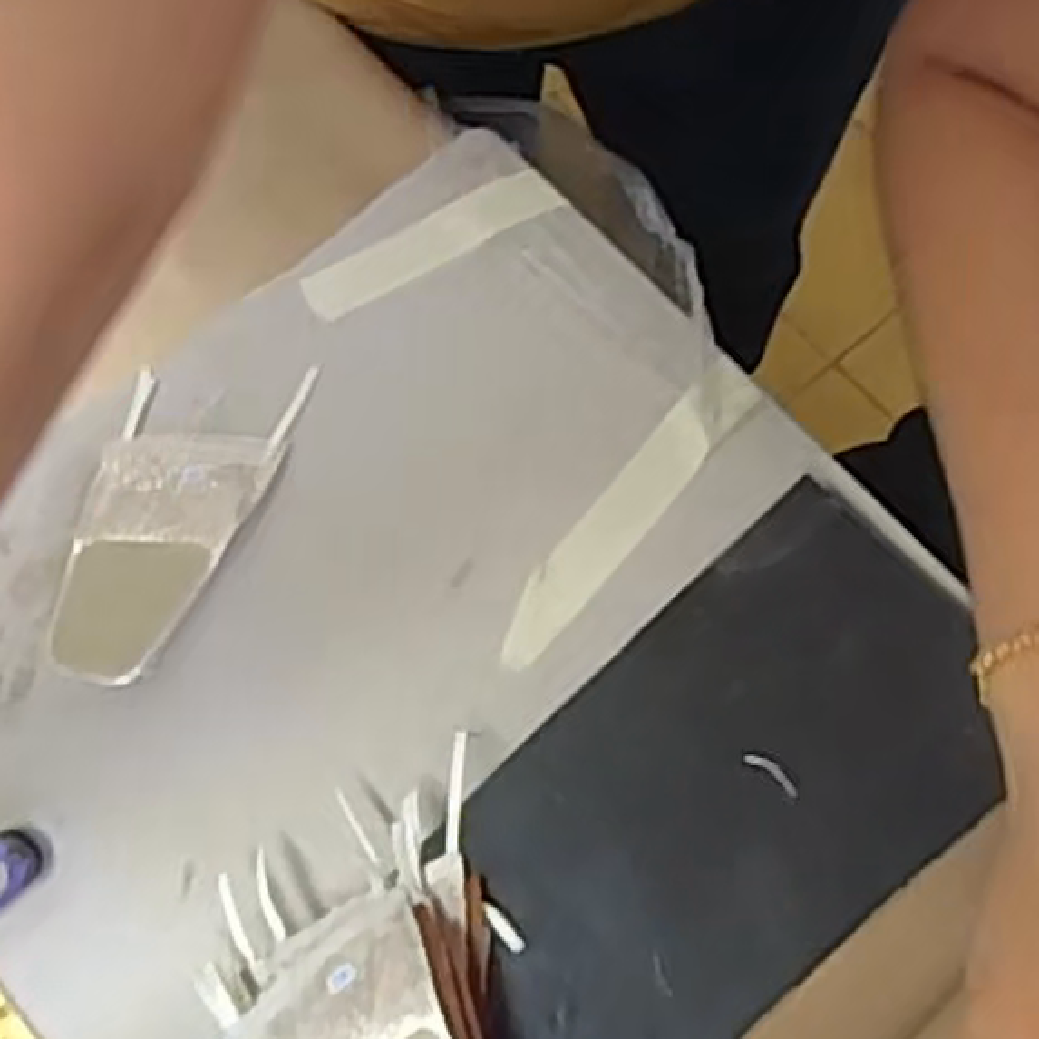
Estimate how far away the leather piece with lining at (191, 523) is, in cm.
45.9
